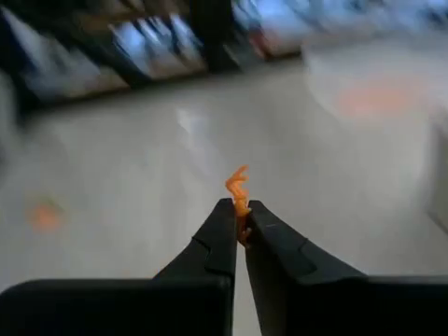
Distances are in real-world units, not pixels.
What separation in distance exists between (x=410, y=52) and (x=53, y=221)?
60.7 centimetres

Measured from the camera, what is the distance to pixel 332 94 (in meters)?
0.45

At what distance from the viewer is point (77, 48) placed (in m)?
0.51

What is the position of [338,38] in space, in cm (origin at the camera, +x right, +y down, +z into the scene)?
(23.5, -26.3, 62.0)

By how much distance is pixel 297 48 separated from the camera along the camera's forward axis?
604 mm

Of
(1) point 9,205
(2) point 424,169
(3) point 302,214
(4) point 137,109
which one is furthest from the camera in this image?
(4) point 137,109

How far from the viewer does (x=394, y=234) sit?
0.25m

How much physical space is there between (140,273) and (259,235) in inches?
7.81

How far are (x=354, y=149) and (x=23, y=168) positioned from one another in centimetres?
43.2

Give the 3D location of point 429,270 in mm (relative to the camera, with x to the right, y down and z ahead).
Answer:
(147, 74, 219)

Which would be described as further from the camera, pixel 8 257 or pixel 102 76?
pixel 102 76

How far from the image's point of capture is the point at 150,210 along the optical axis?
1.021 ft

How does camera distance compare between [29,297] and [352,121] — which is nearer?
[29,297]

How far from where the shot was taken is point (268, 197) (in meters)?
0.30

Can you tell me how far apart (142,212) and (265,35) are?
0.48 metres

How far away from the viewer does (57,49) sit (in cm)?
51.5

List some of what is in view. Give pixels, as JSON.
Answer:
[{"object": "tiny bright orange trinket", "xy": [240, 195]}]

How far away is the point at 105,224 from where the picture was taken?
0.997ft
